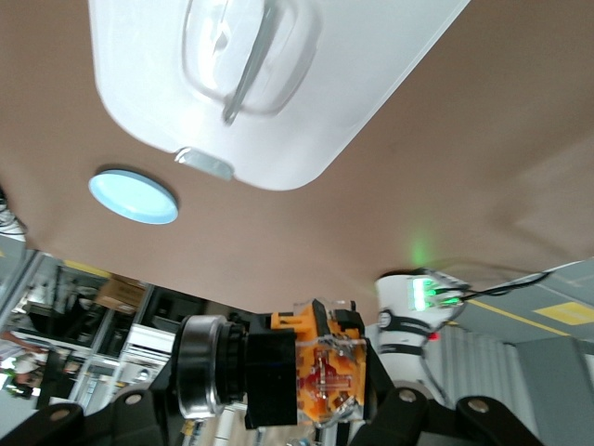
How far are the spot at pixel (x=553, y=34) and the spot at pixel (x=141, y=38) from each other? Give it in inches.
16.3 in
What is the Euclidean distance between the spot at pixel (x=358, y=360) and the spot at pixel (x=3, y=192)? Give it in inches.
41.9 in
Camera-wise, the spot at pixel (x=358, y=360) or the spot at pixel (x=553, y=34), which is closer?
The spot at pixel (x=358, y=360)
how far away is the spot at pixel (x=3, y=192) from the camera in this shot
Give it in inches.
34.4 in
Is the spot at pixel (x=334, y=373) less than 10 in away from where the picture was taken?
Yes
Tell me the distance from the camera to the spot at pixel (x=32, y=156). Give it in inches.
28.4 in
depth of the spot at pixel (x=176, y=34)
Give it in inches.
10.9 in
